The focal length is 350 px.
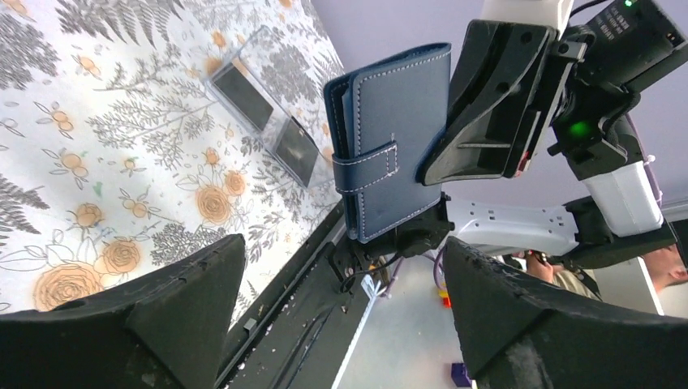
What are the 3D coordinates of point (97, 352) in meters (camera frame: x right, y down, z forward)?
(-0.044, 0.028, 0.061)

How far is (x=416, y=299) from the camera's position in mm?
693

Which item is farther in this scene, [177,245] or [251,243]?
[251,243]

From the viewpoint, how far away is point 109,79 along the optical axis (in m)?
0.311

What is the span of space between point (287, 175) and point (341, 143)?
313 millimetres

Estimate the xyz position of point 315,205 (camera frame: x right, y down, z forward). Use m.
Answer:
(-0.045, 0.011, 0.513)

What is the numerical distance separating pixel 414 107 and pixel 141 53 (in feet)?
1.004

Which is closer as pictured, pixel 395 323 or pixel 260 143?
pixel 260 143

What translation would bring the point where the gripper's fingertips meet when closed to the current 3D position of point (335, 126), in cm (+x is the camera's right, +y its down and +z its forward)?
(-0.3, -5.5, 2.5)

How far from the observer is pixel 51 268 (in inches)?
9.34

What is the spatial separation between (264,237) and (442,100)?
0.922ft

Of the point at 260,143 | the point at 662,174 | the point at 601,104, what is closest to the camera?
the point at 601,104

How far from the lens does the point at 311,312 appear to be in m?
0.437

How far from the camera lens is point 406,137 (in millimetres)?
193

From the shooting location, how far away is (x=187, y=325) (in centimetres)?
9.5

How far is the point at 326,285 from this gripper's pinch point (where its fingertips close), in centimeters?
34.2

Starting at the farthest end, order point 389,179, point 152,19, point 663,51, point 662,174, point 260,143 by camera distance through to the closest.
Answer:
point 662,174
point 260,143
point 152,19
point 663,51
point 389,179

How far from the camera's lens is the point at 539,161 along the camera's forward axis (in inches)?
28.35

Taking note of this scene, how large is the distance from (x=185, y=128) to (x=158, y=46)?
0.305 ft

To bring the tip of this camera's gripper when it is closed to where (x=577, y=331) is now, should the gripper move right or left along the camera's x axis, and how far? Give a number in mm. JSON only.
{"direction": "right", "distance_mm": 43}

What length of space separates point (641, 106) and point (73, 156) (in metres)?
0.827

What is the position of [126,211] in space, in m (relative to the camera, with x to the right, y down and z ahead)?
(-0.183, 0.011, 0.290)

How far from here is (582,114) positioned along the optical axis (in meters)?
0.312

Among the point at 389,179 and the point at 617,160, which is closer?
the point at 389,179

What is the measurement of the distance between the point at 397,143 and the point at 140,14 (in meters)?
0.335

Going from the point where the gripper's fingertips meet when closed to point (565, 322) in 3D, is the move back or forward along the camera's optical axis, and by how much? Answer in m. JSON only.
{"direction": "back", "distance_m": 0.085}

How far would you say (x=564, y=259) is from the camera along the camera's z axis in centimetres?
51.1
